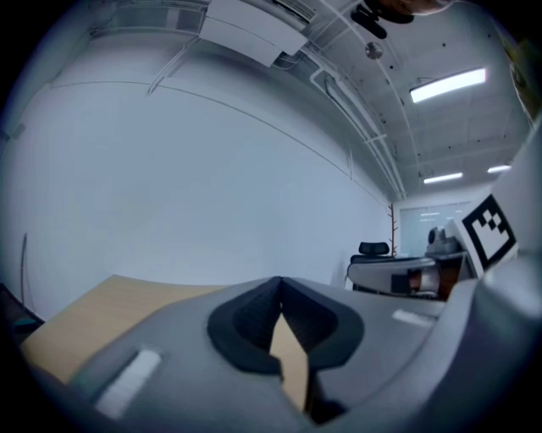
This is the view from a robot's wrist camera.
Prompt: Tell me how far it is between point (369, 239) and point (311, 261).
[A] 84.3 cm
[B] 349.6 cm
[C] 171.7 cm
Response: [C] 171.7 cm

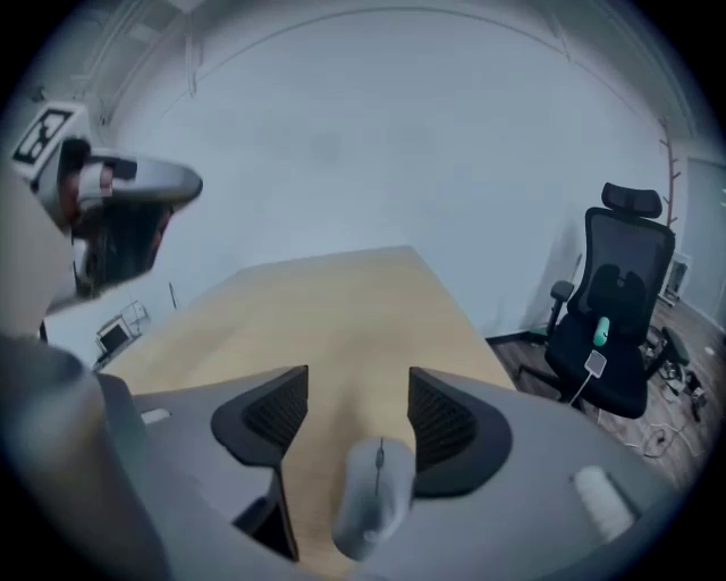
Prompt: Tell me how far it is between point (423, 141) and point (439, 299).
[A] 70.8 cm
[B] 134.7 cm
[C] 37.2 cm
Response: [A] 70.8 cm

